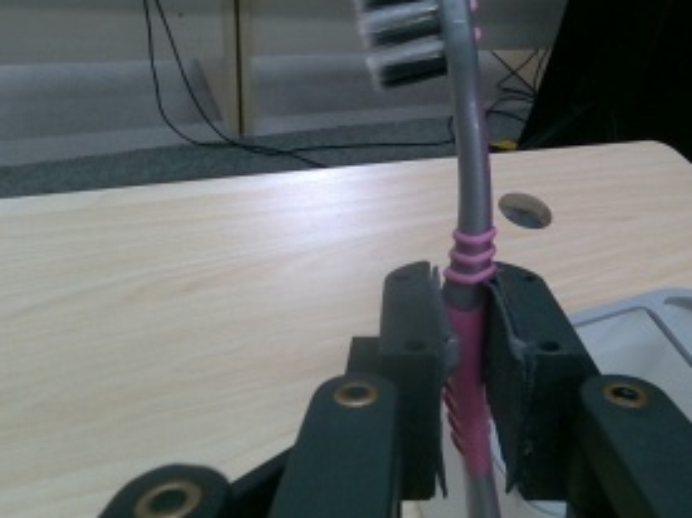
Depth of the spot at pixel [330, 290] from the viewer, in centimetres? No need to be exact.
That's 38cm.
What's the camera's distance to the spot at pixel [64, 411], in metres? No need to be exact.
That's 0.30m.
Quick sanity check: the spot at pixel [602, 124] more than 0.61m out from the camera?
Yes.
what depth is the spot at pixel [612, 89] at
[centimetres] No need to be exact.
Approximately 133cm.
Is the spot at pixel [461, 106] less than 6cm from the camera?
No.
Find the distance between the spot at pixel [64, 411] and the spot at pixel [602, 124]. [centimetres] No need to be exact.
142cm
